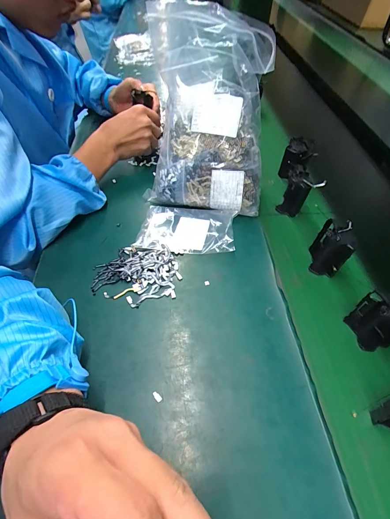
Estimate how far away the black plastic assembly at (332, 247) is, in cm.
39.3
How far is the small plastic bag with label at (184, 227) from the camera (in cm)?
43.5
